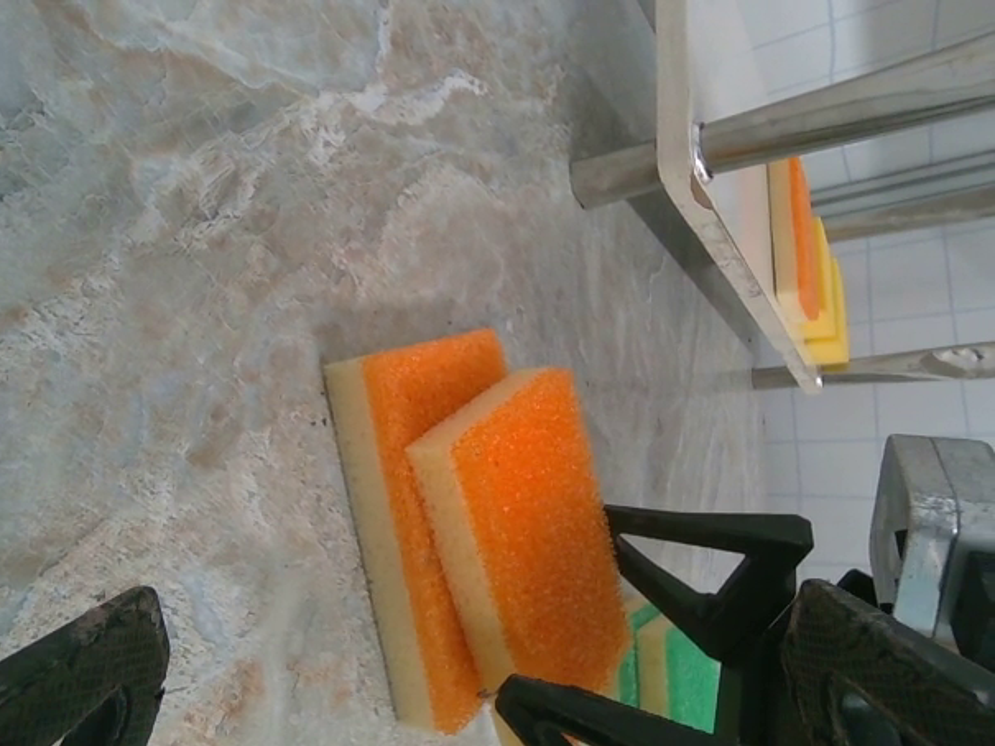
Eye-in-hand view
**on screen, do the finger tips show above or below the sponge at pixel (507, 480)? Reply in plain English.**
In the image, the finger tips are below the sponge at pixel (507, 480).

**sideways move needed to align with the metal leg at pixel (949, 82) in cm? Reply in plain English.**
In the left-right direction, the metal leg at pixel (949, 82) is displaced from the claw by 18.7cm right.

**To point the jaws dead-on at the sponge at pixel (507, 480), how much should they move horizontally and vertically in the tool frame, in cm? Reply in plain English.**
The sideways and vertical offset from the gripper's axis to the sponge at pixel (507, 480) is 1.0cm right and 3.3cm down.

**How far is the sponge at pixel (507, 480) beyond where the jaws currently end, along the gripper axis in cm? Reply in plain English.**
Only counting the approach direction, the sponge at pixel (507, 480) is forward of the fingertip plane by 8.3cm.

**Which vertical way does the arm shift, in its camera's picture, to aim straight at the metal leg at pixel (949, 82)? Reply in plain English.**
Seen from the hand camera, aiming at the metal leg at pixel (949, 82) calls for a shift up.

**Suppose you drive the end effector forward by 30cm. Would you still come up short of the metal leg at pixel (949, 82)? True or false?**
False

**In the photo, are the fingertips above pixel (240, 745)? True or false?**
True.

